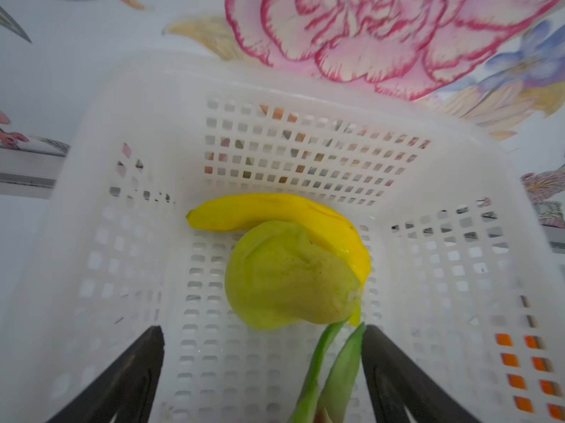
Locate the tape and estimate the distance from the camera (inches).
Answer:
not found
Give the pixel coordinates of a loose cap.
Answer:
not in view
So how far away from us is the yellow-green fruit in this picture? (in inches) Just the number.
Answer:
5.6
